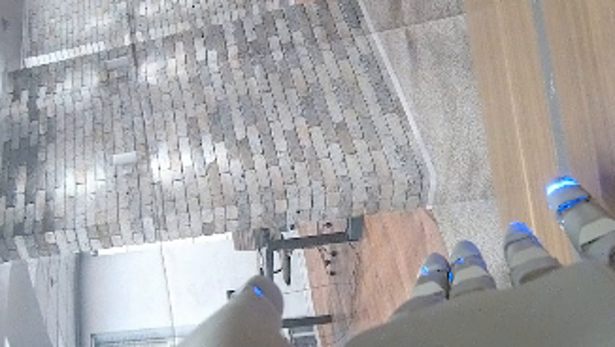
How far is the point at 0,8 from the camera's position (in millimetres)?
739

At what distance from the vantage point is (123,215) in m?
0.687

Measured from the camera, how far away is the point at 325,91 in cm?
58.5

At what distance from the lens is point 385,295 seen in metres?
0.566

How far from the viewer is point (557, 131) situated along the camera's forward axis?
0.228 metres

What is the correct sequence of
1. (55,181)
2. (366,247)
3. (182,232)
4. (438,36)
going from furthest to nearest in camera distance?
(55,181) → (182,232) → (366,247) → (438,36)

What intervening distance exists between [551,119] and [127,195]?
61.6 cm

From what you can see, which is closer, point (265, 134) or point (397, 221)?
point (397, 221)

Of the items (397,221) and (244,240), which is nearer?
(397,221)

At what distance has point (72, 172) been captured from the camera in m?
0.710

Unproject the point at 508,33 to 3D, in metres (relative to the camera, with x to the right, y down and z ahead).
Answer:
(0.153, -0.098, 0.303)

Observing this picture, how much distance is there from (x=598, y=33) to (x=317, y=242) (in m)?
0.471

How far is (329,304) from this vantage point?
0.592 metres

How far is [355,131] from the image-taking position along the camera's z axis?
0.576 m

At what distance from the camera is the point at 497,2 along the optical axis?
0.327 metres

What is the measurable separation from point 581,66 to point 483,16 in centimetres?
22.5

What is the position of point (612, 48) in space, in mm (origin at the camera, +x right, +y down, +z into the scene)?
(120, -45, 151)

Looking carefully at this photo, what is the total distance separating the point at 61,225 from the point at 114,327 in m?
0.171

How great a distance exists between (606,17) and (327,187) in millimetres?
454

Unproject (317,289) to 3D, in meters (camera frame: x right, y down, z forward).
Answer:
(0.018, 0.154, 0.597)

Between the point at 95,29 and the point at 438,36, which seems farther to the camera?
the point at 95,29

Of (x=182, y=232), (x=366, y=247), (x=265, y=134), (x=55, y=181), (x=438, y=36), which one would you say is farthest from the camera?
(x=55, y=181)

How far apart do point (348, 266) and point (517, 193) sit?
0.284 meters
